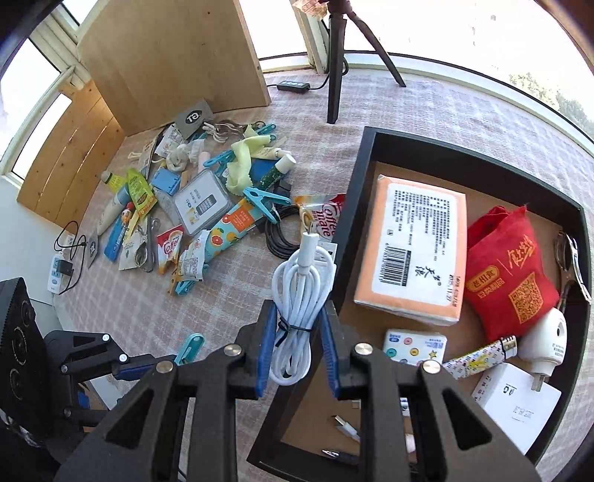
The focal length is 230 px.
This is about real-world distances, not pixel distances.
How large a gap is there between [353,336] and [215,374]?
5.5cm

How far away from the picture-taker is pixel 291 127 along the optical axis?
30.6 cm

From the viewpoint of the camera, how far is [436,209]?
16.1 cm

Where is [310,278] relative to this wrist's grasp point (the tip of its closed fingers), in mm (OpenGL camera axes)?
(5, 21, 14)

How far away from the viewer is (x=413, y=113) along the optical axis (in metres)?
0.26

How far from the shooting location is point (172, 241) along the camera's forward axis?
286 millimetres

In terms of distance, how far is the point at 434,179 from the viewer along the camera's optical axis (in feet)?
0.72

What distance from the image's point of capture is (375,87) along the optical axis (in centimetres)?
29.8

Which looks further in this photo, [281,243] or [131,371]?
[281,243]

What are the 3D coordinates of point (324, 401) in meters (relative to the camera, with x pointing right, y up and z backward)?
(0.025, -0.146, -0.180)

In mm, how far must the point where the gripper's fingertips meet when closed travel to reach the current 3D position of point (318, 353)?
81

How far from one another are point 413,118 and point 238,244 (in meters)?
0.30

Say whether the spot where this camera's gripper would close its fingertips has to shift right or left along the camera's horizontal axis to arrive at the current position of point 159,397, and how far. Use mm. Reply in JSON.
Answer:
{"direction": "left", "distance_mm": 44}

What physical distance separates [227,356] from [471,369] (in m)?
0.20

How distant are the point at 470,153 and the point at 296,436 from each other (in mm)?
340

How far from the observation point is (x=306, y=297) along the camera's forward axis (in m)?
0.11

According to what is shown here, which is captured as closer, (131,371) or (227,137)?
(131,371)

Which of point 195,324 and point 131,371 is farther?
point 195,324

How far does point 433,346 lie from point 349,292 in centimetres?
9.4

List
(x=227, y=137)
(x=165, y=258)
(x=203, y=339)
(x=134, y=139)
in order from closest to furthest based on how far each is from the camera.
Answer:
(x=203, y=339), (x=165, y=258), (x=227, y=137), (x=134, y=139)

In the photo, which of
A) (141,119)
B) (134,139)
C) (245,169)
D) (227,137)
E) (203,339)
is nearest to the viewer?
(203,339)

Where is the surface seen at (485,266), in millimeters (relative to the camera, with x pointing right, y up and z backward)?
(161, -16, -148)

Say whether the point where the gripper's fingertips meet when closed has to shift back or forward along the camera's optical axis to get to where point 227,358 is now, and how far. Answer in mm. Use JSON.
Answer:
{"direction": "back", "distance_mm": 56}

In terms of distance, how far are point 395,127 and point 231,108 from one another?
30.0 centimetres

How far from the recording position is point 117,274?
31.8cm

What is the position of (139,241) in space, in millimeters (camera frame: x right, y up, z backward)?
(-247, 10, -296)

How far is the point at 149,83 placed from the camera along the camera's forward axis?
1.087 ft
